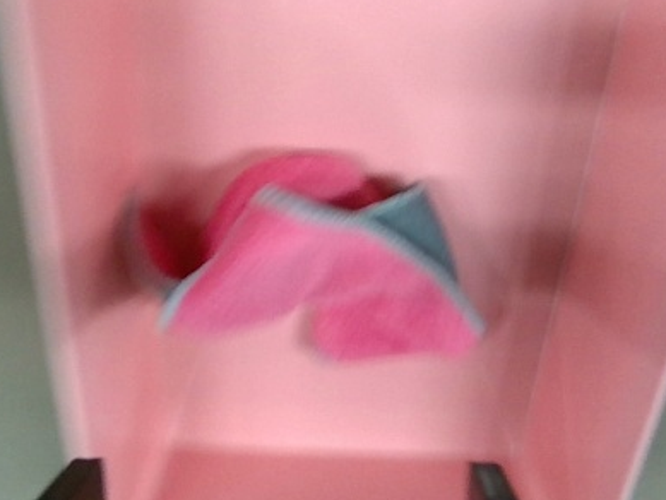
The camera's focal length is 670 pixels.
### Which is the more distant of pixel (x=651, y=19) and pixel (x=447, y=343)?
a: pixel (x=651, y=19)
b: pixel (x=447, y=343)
b

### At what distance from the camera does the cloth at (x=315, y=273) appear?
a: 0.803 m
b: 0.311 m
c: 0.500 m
b

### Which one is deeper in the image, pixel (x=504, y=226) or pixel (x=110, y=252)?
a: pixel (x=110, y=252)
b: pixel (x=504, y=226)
b

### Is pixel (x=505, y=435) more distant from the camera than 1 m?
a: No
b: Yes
a

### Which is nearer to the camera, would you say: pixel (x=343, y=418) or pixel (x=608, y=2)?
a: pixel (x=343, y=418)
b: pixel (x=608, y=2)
b

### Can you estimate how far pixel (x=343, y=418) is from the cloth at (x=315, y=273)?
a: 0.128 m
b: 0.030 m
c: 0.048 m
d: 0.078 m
a

